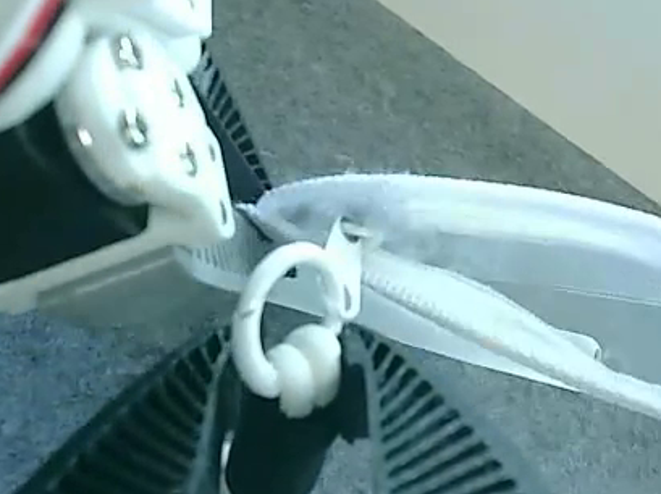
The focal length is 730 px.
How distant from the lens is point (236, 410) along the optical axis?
4.46 inches

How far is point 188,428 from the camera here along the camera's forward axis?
0.323ft

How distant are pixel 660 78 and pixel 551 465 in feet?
0.890

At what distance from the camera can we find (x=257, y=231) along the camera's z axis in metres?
0.160

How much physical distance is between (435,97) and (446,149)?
0.168 feet

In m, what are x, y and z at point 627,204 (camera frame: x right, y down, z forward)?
(0.206, -0.030, 0.503)

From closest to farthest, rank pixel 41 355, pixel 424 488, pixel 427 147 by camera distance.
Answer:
pixel 424 488 < pixel 41 355 < pixel 427 147

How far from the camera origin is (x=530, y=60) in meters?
0.507

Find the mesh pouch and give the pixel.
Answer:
[564, 230]

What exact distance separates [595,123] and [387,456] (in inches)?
18.30

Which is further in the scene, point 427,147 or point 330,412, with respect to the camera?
point 427,147

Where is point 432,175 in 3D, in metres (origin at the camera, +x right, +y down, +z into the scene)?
(0.062, -0.044, 0.438)

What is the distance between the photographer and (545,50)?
498 millimetres

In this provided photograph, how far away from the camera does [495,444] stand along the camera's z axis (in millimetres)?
93

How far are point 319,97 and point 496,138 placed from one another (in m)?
0.131

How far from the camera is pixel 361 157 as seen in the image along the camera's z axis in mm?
423

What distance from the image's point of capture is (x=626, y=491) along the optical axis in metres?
0.350

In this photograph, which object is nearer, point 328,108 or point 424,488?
point 424,488
